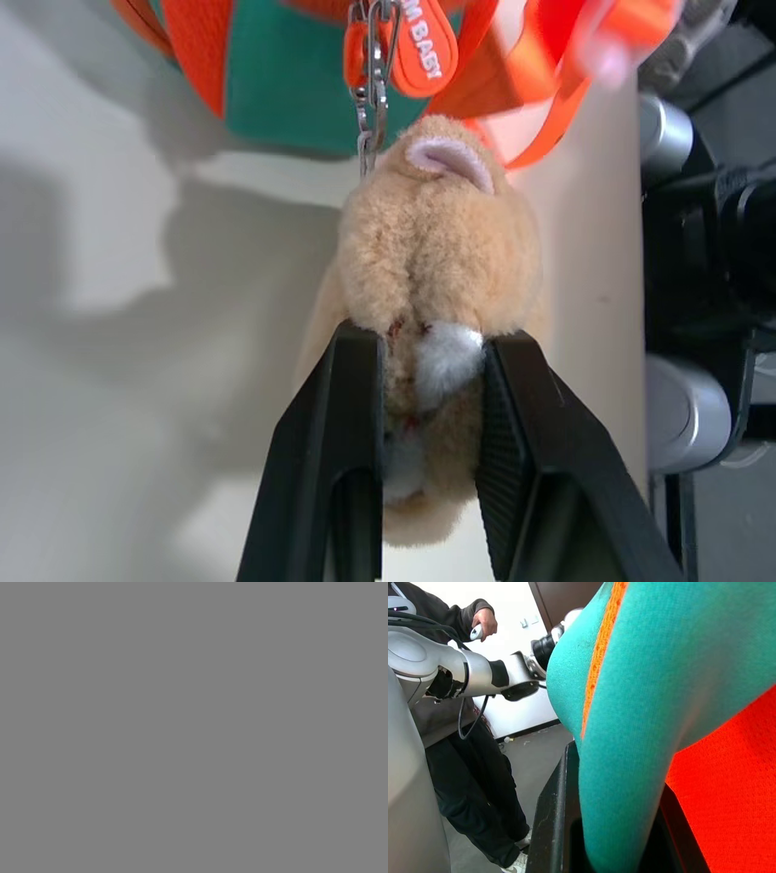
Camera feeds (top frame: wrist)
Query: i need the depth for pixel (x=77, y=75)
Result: 18.0 cm or so.
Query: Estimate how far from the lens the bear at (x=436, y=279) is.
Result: The camera is 8.2 cm from the bear at (x=436, y=279).
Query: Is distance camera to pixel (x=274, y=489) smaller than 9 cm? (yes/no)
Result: Yes
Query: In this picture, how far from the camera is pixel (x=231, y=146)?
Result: Looks like 18.7 cm.
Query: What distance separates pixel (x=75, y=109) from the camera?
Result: It's roughly 17.8 cm from the lens.
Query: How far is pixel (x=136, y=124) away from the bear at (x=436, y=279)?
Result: That's roughly 15.8 cm.
